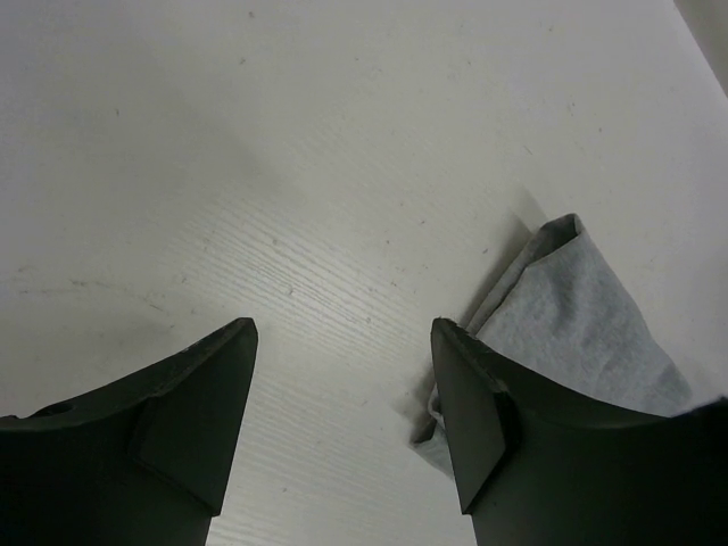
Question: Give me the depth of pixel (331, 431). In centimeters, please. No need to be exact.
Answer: ~23 cm

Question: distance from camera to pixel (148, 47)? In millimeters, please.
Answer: ~190 mm

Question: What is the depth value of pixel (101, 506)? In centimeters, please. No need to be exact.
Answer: ~6 cm

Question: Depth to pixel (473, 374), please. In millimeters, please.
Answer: ~93 mm

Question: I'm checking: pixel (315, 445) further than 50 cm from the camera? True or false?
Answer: false

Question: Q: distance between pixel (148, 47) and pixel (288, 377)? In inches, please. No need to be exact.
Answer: ~6 in

